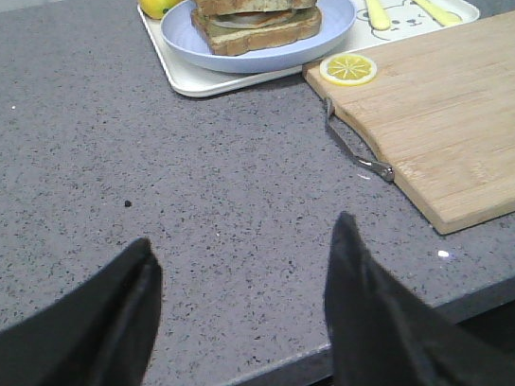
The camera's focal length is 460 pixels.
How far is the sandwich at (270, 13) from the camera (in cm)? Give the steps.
Physical size ≈ 15.1 cm
Opposite edges: (192, 22), (318, 8)
Size in pixels = √((318 - 192)² + (22 - 8)²) = 127 px
Depth = focal length · physical size / size in pixels = 460 · 15.1 / 127 = 54.7 cm
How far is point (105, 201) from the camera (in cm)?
38.6
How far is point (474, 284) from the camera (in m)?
0.309
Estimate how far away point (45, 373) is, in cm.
6.4
